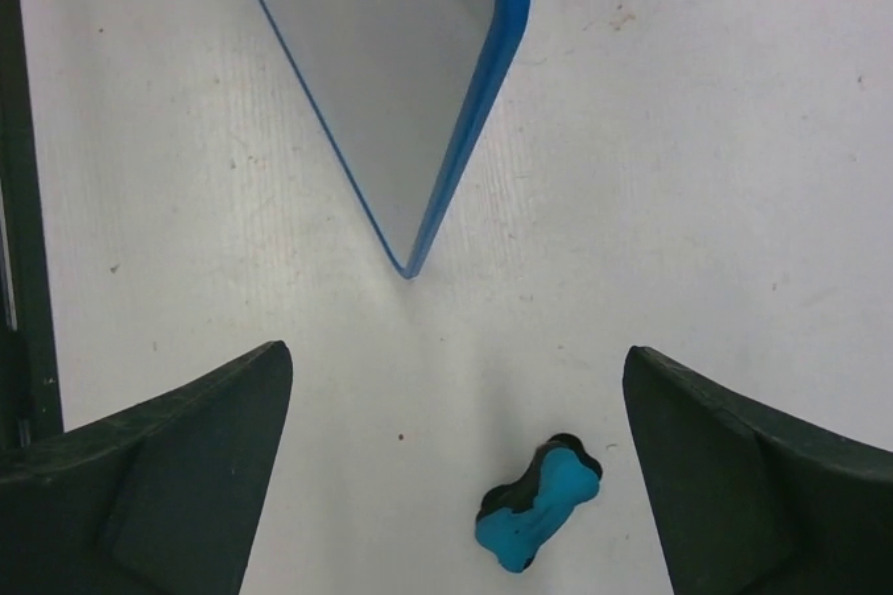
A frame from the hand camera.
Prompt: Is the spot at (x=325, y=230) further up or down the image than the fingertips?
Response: up

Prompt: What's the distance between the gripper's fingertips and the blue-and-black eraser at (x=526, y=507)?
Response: 0.192m

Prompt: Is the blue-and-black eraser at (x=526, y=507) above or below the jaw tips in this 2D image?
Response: below

